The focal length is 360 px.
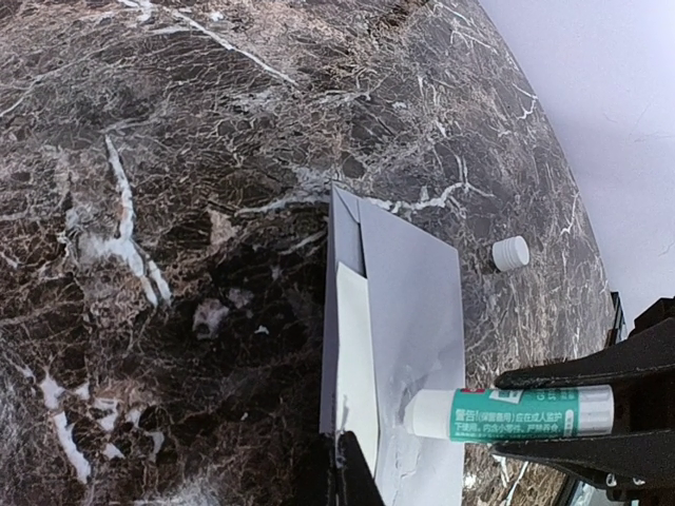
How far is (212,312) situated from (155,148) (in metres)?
0.071

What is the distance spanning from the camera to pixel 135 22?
0.136m

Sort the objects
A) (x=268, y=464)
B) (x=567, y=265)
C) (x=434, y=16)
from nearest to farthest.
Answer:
(x=268, y=464), (x=434, y=16), (x=567, y=265)

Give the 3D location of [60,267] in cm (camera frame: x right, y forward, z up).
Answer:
(-9.3, 10.2, -0.4)

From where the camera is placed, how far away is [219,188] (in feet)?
0.479

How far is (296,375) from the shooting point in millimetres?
146

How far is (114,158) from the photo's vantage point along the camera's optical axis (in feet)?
0.399

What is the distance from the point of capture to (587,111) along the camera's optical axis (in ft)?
1.576

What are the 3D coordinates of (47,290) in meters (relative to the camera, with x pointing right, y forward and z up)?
(-0.096, 0.098, -0.012)

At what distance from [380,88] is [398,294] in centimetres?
14.5

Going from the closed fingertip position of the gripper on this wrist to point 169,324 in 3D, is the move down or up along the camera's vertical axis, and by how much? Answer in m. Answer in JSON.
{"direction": "up", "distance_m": 0.029}

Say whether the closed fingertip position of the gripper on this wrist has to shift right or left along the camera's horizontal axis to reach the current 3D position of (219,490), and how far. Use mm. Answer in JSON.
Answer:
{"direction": "left", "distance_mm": 44}

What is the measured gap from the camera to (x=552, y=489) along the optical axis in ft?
0.852

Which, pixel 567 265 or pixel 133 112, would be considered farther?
pixel 567 265

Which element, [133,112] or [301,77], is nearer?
[133,112]

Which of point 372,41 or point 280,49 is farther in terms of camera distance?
point 372,41

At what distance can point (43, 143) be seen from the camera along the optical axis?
0.105 metres

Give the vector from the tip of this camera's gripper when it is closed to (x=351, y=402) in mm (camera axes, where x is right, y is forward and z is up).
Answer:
(7, 42, -4)

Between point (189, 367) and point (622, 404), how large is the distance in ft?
0.536

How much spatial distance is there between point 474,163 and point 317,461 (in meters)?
0.270

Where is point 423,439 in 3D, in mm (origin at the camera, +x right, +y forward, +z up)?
(47, 160, -92)

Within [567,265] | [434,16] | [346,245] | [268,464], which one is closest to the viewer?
[268,464]

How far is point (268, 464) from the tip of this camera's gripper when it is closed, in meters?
0.054

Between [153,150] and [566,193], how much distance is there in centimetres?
52.6

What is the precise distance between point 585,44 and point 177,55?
0.640 meters

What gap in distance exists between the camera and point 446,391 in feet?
0.436

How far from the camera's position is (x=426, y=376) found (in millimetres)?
171
